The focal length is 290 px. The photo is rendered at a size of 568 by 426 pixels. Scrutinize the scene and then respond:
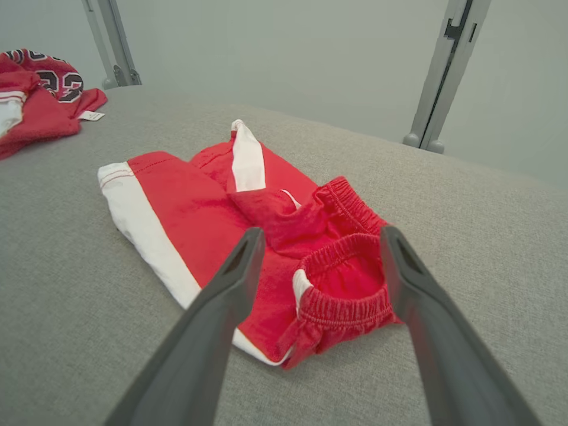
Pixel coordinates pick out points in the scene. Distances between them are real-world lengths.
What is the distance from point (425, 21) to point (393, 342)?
676 millimetres

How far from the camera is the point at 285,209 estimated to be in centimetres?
23.3

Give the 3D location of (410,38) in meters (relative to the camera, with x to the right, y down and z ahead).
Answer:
(0.283, -0.391, 0.623)

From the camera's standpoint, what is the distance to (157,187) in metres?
0.281

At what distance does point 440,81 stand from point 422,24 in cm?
12.9

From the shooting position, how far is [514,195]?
33.5cm

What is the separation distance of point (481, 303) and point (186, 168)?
0.978ft

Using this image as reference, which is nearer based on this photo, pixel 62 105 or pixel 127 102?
pixel 62 105

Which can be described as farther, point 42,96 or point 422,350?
point 42,96

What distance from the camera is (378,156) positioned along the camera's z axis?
1.297 ft

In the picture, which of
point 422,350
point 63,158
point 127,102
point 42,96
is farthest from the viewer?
point 127,102

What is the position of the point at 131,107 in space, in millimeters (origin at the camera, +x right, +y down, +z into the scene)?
(-249, -172, 498)

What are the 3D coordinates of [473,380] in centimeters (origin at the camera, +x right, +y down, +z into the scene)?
(3.8, 3.4, 5.4)

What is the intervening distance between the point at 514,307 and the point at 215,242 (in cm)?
25.0

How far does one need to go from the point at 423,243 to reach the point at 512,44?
0.562 metres

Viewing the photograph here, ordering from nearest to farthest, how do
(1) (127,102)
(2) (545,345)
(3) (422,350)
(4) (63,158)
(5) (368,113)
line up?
(3) (422,350) < (2) (545,345) < (4) (63,158) < (1) (127,102) < (5) (368,113)

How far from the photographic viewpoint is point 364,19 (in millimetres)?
645

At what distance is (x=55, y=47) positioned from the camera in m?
0.794

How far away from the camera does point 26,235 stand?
292 millimetres

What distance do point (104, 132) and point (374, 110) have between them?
2.005 feet

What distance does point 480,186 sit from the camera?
349mm

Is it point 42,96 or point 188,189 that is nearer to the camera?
point 188,189

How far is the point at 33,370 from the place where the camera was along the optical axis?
21.5cm
